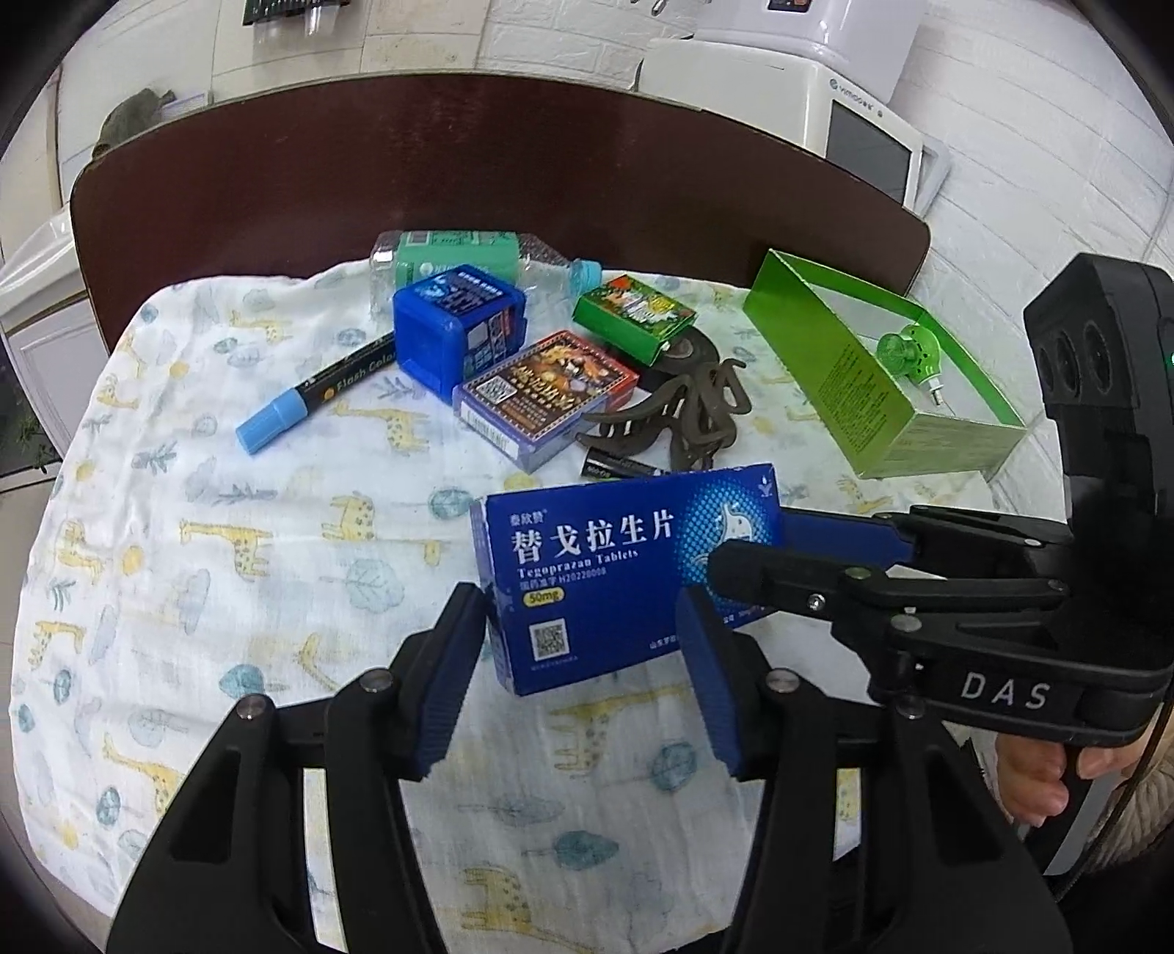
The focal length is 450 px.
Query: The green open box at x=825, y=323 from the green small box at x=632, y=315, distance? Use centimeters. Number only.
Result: 15.1
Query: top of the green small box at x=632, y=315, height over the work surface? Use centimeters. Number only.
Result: 3.7
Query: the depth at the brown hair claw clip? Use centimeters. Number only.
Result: 22.2
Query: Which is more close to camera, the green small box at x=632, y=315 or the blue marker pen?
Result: blue marker pen
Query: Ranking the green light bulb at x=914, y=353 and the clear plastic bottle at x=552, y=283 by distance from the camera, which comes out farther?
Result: green light bulb
